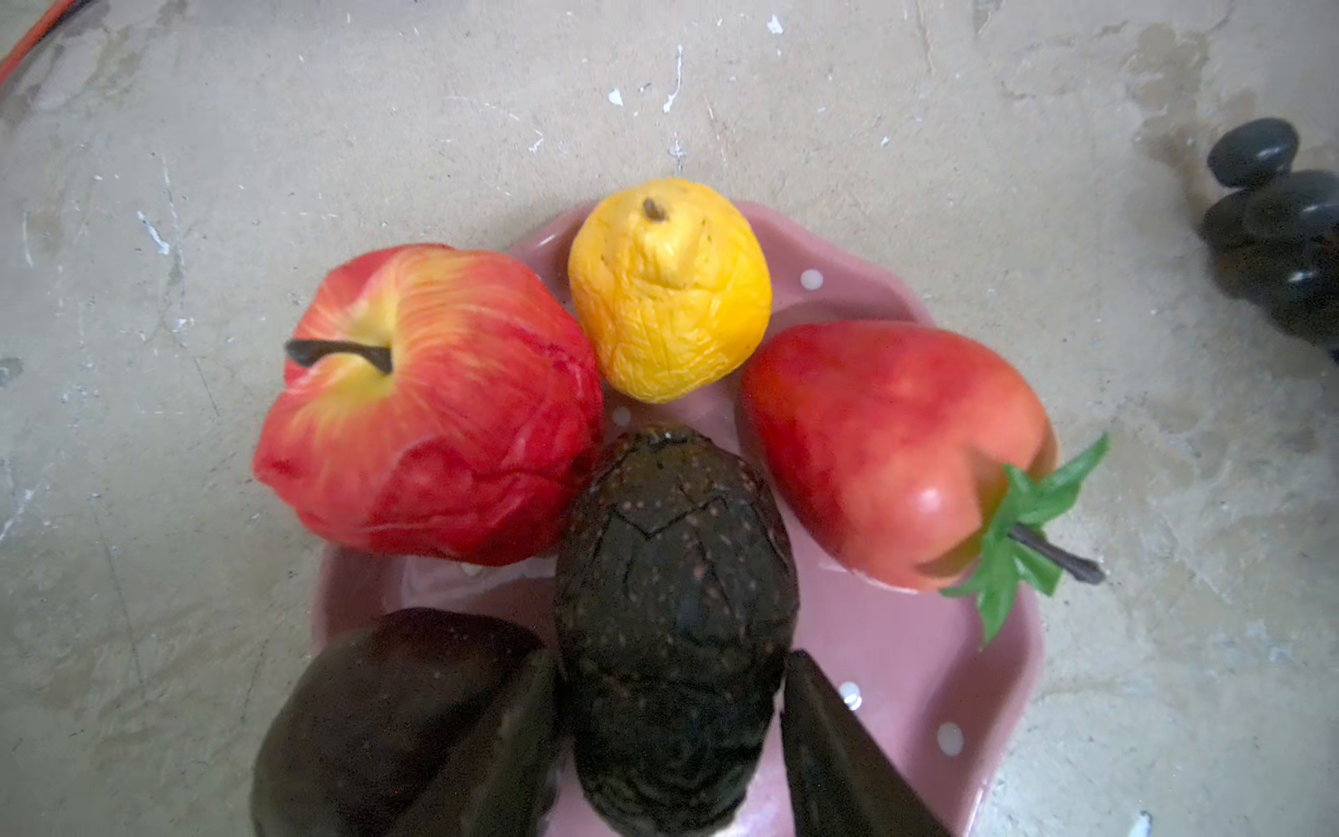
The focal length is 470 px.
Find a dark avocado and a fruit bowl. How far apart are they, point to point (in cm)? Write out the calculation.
Dark avocado: pixel (676, 602), depth: about 8.4 cm
Fruit bowl: pixel (936, 695), depth: about 12.8 cm
Difference across the image: about 8.3 cm
Depth difference = 12.8 - 8.4 = 4.4 cm
Total distance = sqrt(difference across the image^2 + depth difference^2) = sqrt(8.3^2 + 4.4^2) = 9.4 cm
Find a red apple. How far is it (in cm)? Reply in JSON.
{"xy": [429, 437], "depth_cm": 8.5}
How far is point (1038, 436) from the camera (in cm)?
9.8
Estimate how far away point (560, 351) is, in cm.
10.6
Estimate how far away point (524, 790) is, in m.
0.075
